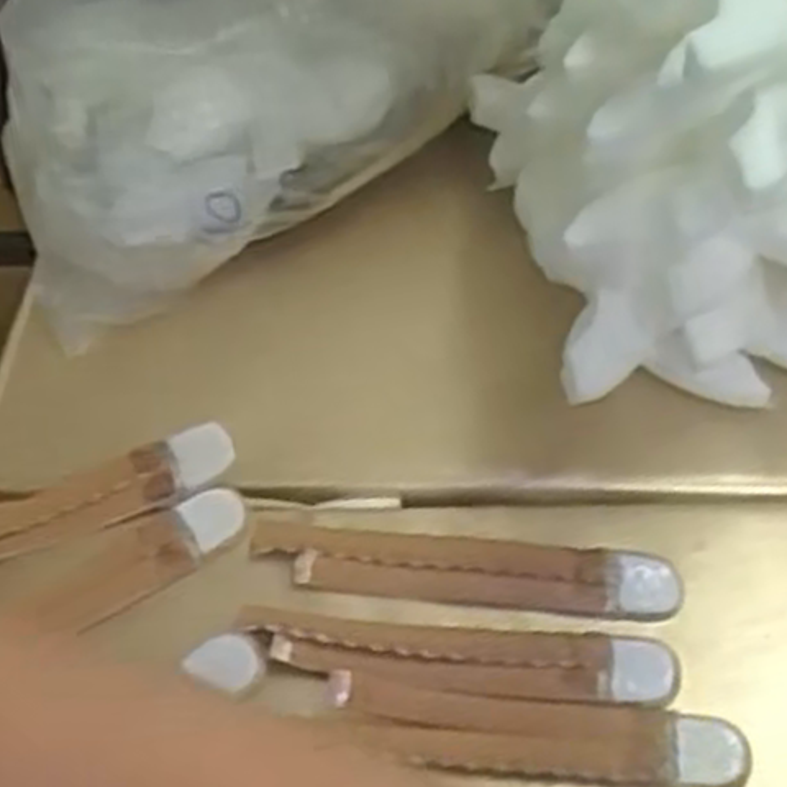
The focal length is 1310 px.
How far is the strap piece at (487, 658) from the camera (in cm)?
45.7
